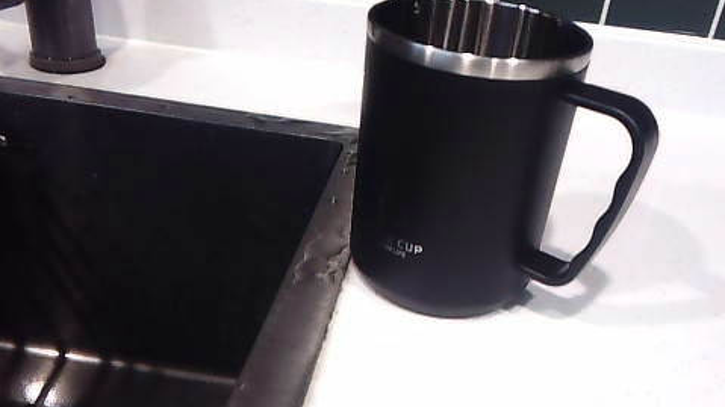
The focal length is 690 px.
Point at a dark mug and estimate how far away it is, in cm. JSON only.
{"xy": [474, 91], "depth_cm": 23.0}
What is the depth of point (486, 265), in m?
0.272
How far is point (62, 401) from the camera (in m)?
0.487
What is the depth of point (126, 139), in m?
0.432
